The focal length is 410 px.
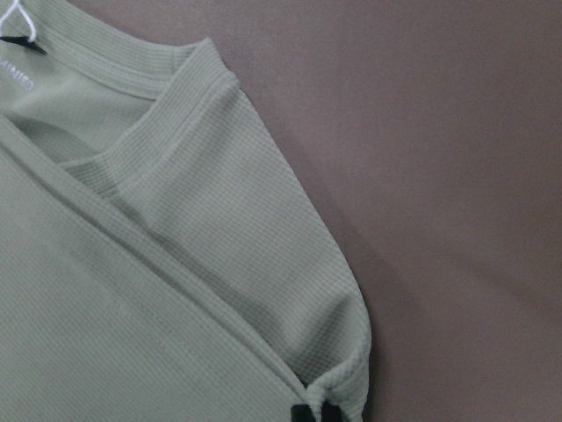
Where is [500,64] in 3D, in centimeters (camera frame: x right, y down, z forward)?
(8.8, -5.9, 16.4)

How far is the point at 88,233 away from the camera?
0.183m

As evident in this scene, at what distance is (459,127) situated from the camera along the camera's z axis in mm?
164

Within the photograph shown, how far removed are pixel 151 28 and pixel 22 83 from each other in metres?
0.068

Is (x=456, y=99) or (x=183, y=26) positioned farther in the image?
(x=183, y=26)

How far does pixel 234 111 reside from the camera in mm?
178

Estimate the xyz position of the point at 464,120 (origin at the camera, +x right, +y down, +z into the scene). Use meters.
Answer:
(0.074, -0.036, 0.164)

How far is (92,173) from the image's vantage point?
18.7 cm

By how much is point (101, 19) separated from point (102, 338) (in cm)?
14.8

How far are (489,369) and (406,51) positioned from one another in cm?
13.1

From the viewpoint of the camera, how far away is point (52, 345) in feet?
0.593

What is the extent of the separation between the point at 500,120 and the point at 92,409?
210 millimetres

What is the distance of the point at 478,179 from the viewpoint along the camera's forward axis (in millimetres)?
162

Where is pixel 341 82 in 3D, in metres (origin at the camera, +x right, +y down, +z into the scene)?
(0.025, -0.054, 0.173)

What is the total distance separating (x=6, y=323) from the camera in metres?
0.185

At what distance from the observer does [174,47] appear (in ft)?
0.608

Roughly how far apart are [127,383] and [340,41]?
17.3 centimetres

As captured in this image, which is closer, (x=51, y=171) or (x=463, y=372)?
(x=463, y=372)

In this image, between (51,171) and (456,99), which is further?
(51,171)

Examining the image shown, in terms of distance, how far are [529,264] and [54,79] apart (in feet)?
0.729

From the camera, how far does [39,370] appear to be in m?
0.181
